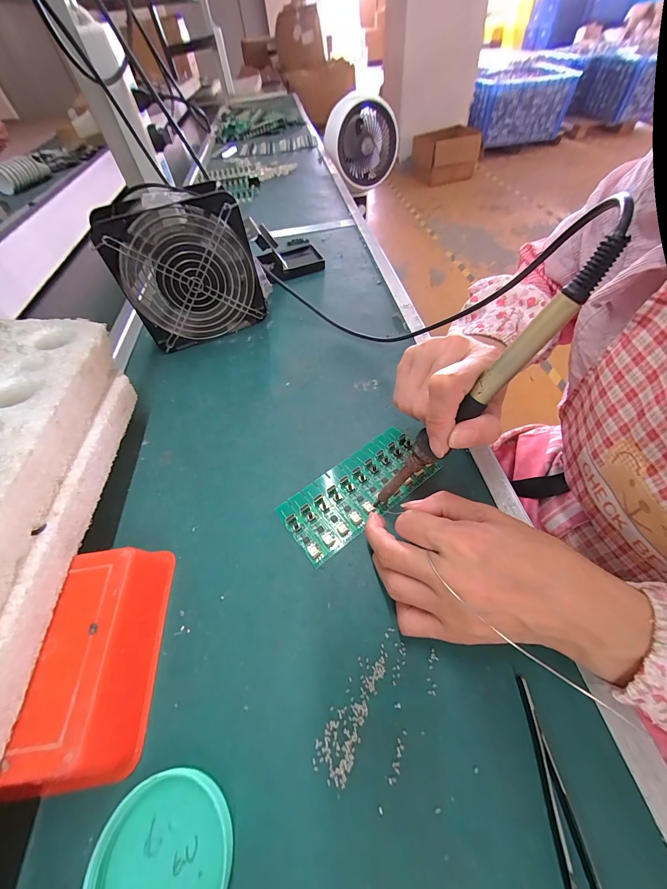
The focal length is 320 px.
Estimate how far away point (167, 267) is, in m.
0.36
